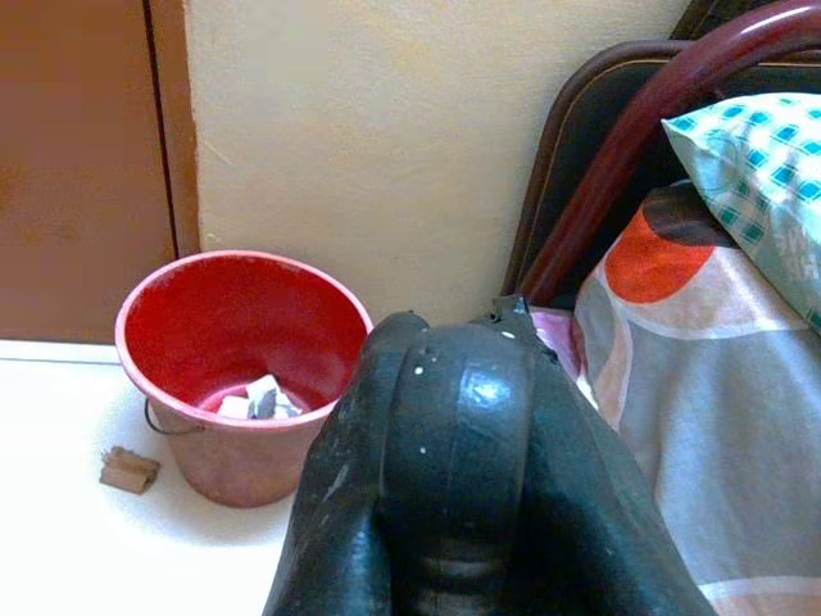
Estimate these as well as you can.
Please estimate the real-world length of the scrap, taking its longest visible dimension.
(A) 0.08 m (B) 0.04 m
A
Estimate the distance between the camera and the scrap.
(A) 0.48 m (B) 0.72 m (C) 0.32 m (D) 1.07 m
B
